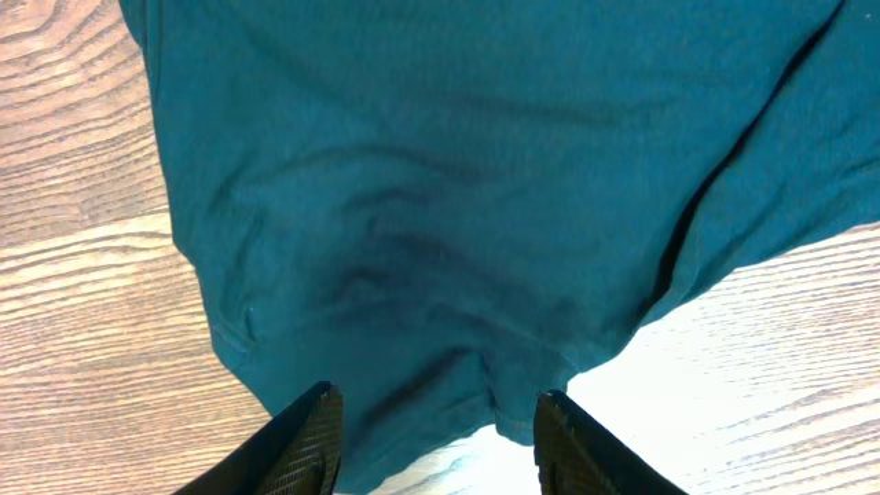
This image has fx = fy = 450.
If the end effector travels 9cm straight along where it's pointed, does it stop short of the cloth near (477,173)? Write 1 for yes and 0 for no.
1
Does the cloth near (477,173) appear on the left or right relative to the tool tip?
Right, judging by the image.
